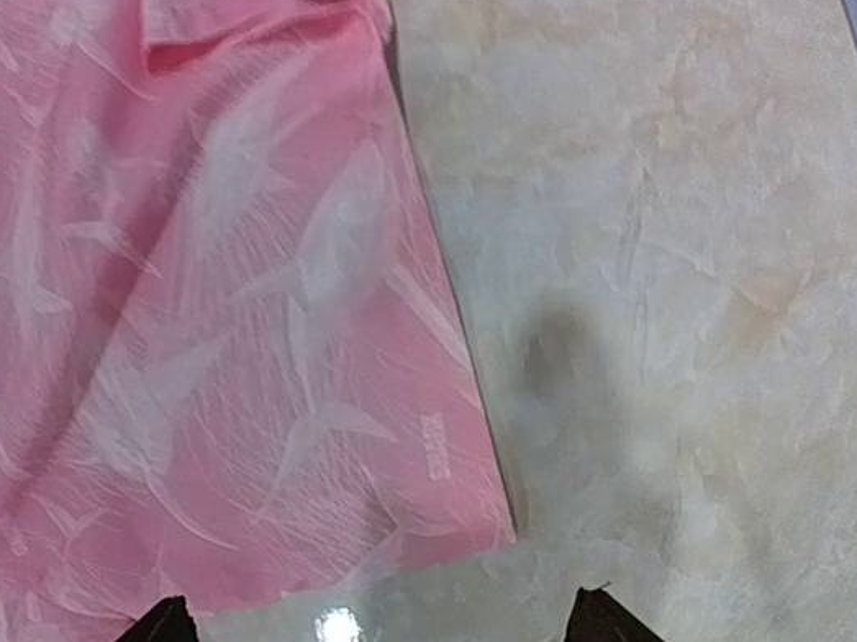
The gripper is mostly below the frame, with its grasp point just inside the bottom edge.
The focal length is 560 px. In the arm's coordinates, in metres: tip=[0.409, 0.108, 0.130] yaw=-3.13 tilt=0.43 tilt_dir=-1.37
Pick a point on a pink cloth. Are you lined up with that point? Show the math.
Pink cloth: pixel (161, 356)
Where the gripper would land: (408, 475)
Offset right in the image ≈ -0.100 m
Offset up in the image ≈ 0.048 m
Image right, in the arm's axes = (cos(yaw), sin(yaw)) = (cos(-3.13), sin(-3.13)) = (-1.000, -0.012)
Image up, in the arm's axes = (-sin(yaw), cos(yaw)) = (0.012, -1.000)
Move = offset right · image right + offset up · image up = -0.100 · (-1.000, -0.012) + 0.048 · (0.012, -1.000) = (0.101, -0.047) m
New position = tip + move = (0.409, 0.108) + (0.101, -0.047) = (0.510, 0.061) m
Distance to move = √(0.101² + (-0.047)²) = 0.111 m
Lined up (within 0.02 m)? 0.111 ≥ 0.02, so no
